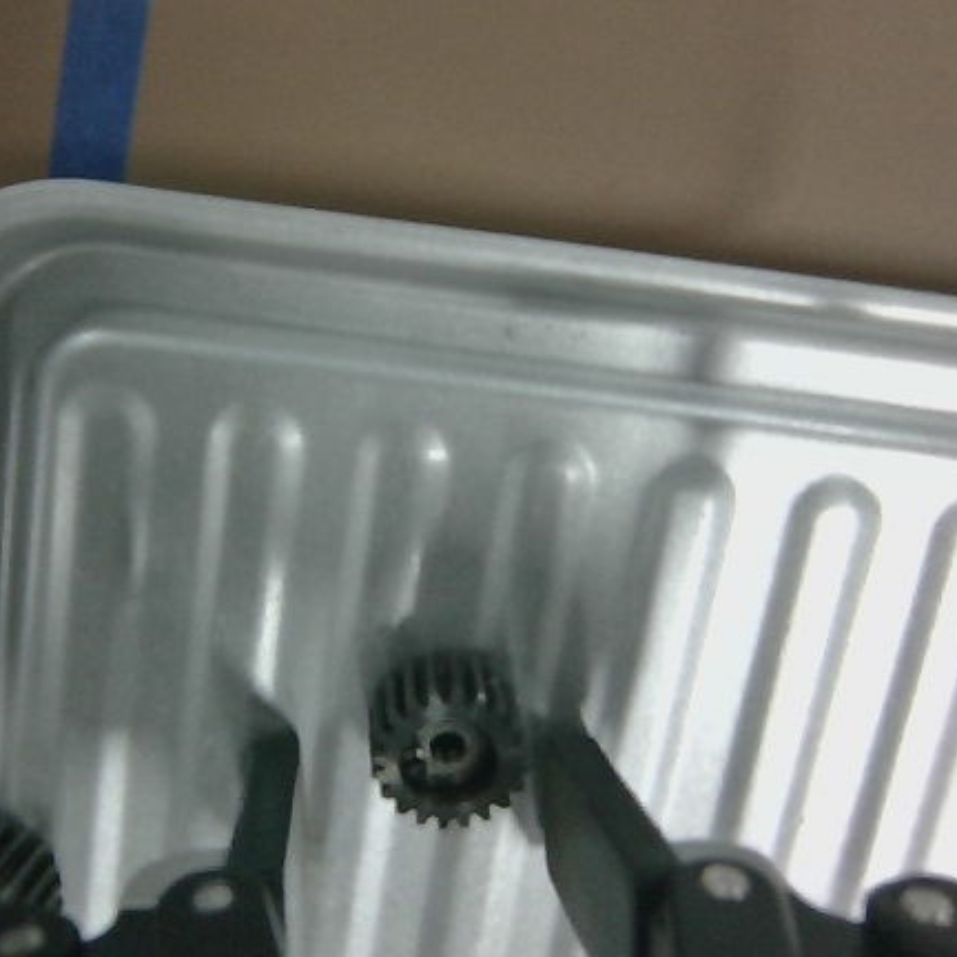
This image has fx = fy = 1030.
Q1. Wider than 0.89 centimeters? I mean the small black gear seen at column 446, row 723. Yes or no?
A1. Yes

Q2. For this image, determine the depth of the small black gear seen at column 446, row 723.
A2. It's roughly 13.9 centimeters from the lens.

